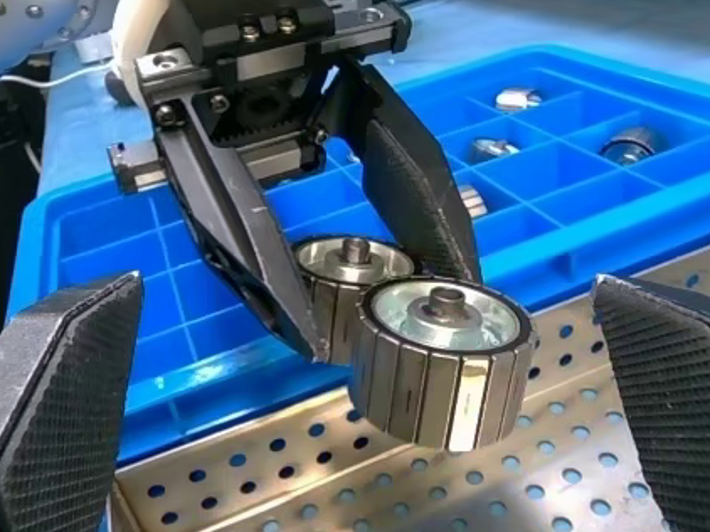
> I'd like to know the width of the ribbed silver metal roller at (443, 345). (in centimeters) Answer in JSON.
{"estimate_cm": 3.3}
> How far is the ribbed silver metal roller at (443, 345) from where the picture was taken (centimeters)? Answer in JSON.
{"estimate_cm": 12.0}
